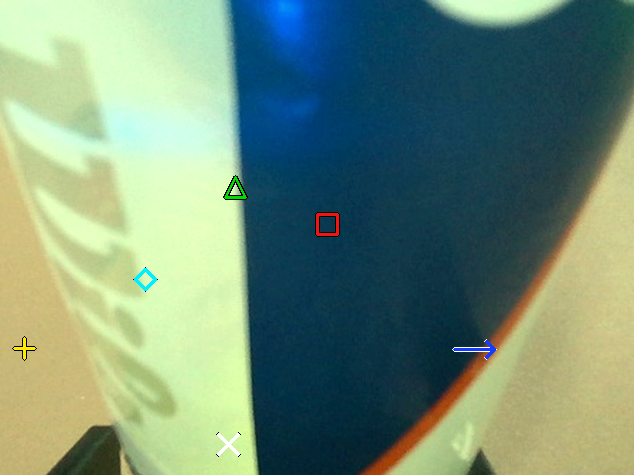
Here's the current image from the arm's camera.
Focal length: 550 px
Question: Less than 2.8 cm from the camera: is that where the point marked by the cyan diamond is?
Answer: Nope

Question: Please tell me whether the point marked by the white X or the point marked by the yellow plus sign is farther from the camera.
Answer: The point marked by the yellow plus sign

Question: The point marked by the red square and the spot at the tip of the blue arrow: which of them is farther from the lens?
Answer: The spot at the tip of the blue arrow

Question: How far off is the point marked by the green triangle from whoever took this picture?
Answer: About 5.7 cm

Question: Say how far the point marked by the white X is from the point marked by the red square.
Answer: About 3.8 cm

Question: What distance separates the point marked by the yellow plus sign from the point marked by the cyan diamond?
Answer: About 17.8 cm

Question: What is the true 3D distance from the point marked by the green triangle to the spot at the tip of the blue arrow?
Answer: About 4.4 cm

